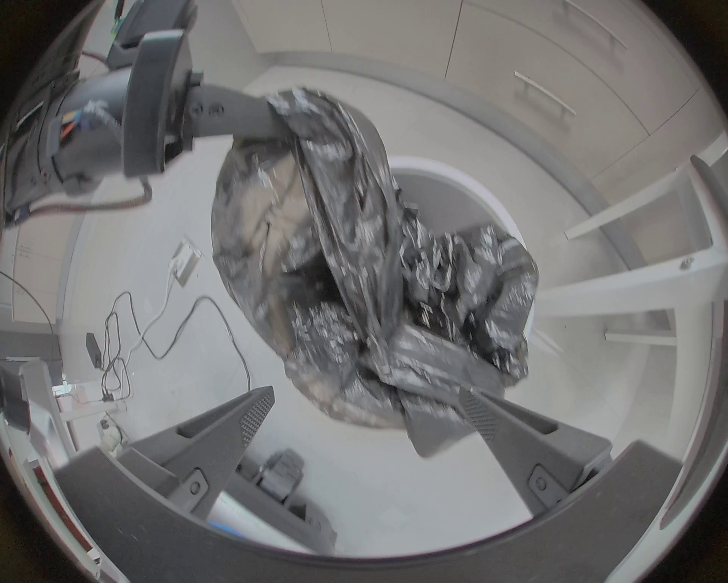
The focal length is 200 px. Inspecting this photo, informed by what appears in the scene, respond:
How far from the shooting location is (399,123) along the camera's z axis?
435 millimetres

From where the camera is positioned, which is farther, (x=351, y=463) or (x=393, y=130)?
(x=393, y=130)

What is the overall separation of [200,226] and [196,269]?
5.02 inches

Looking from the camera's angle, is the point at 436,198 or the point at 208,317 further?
the point at 208,317

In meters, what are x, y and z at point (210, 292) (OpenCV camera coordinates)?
(-0.396, 0.000, 0.424)

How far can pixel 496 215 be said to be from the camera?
15.4cm

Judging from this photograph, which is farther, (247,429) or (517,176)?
(517,176)

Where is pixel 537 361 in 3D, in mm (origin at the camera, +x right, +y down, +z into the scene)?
(409, 164, 357)

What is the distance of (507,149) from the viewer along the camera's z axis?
0.408 metres

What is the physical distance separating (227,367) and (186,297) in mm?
234

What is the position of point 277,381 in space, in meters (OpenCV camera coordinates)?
(-0.195, 0.199, 0.393)

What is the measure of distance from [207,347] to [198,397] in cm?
16.1

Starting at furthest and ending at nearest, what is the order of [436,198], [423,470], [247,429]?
[423,470]
[436,198]
[247,429]

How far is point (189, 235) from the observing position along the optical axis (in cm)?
44.7

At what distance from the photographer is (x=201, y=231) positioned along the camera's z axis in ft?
1.458

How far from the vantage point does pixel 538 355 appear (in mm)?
358

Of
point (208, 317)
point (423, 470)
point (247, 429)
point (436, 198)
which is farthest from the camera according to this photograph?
point (208, 317)

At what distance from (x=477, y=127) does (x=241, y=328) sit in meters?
0.837

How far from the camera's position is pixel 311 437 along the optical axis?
1.233 feet

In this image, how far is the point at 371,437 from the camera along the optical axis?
1.210 feet

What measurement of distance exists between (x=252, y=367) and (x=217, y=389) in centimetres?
14.1

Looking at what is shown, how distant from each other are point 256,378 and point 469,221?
1.641 feet

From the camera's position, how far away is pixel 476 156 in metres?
0.412
